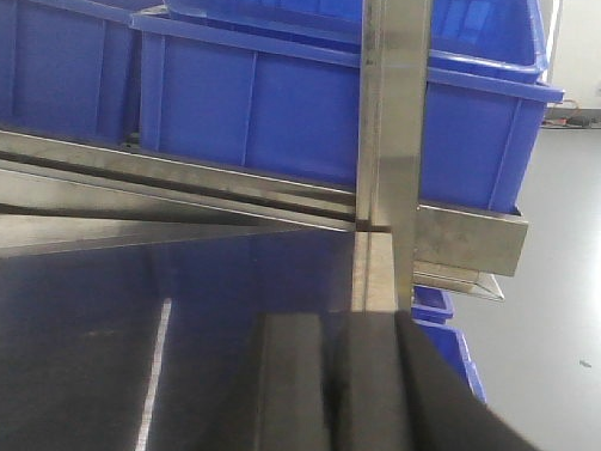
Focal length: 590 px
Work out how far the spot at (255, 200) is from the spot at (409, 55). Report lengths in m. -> Straight line: 0.237 m.
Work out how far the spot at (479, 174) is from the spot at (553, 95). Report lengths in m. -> Straight line: 0.112 m.
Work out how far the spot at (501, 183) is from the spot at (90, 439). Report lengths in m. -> Straight line: 0.486 m.
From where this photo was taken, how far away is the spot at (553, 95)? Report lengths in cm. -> Looks like 60.3 cm.
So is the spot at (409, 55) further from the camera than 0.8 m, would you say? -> No
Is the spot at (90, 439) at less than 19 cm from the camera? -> No
